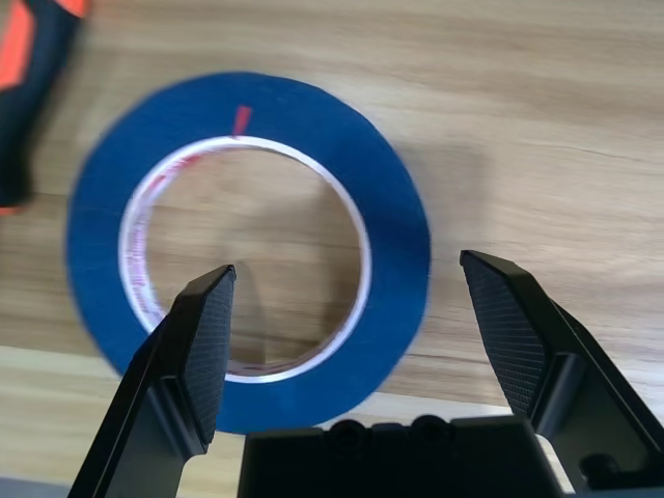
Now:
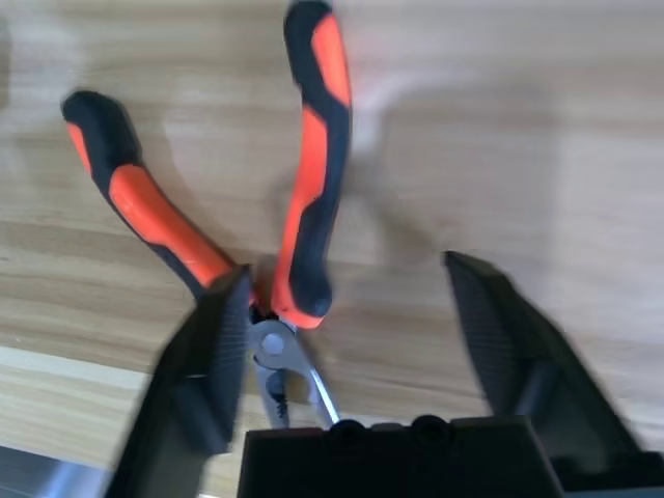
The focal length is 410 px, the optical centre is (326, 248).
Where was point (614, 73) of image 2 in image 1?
[370, 18]
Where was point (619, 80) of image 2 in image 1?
[375, 24]
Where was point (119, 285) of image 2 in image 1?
out of view
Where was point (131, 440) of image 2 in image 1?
on the gripper
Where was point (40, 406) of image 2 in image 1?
out of view
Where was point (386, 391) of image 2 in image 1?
hidden
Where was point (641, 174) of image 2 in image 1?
[401, 110]
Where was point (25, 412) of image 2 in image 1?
out of view
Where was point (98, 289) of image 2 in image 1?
out of view
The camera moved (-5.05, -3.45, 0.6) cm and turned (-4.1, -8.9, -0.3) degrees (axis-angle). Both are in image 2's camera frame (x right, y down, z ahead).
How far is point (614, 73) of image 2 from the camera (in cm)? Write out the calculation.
Same point in image 1: (370, 18)
Lens distortion: small
Without the rotation = (370, 18) rotated by (4.1, 8.9, 0.3) degrees = (441, -30)
Disparity in x = 441 - 614 = -173 px
Pixels from centre = 441 - 326 = 115 px
Depth = (focal length * move right - pixels from centre * move ahead) / disparity = (410 * (-5.05) - 115 * 0.6) / (-173) = (-2070.5 - 69) / (-173) = -2139.5 / (-173) = 12.4 cm
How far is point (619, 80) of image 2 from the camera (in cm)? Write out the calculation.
Same point in image 1: (375, 24)
Lens distortion: small
Without the rotation = (375, 24) rotated by (4.1, 8.9, 0.3) degrees = (446, -24)
Disparity in x = 446 - 619 = -173 px
Pixels from centre = 446 - 326 = 120 px
Depth = (focal length * move right - pixels from centre * move ahead) / disparity = (410 * (-5.05) - 120 * 0.6) / (-173) = (-2070.5 - 72) / (-173) = -2142.5 / (-173) = 12.4 cm
